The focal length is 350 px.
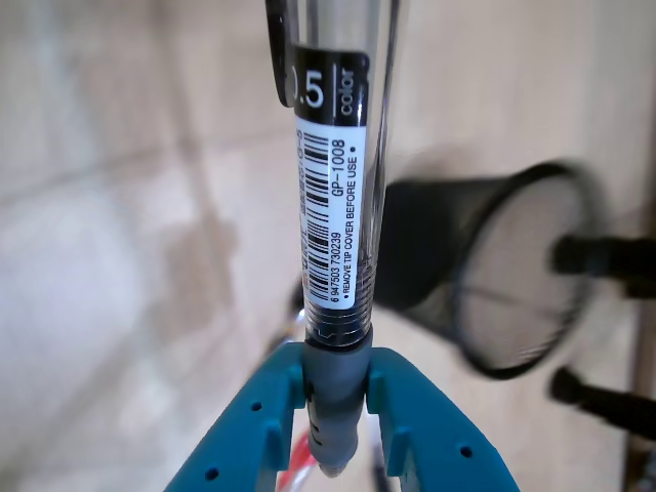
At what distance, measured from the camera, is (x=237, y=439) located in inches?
3.60

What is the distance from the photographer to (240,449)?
0.088 meters

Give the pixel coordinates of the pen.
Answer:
(334,204)

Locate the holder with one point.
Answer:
(492, 272)

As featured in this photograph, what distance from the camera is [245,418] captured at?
0.098 meters
